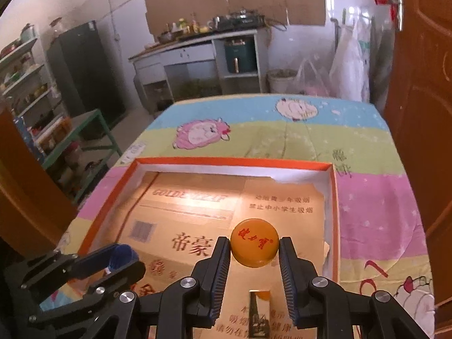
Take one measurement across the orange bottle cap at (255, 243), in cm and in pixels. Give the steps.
Real span ≈ 3.0 cm
Edge pixels: (255, 218), (255, 268)
Apparent span = 268 − 218 = 50 px
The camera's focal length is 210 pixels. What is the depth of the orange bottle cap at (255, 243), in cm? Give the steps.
Distance from the camera = focal length × real span ÷ apparent span = 210 × 3.0 ÷ 50 = 12.6 cm
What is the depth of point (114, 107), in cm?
211.5
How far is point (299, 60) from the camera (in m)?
1.59
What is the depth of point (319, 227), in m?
0.21
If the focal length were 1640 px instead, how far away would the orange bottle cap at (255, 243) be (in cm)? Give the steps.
Distance from the camera = focal length × real span ÷ apparent span = 1640 × 3.0 ÷ 50 = 98.4 cm
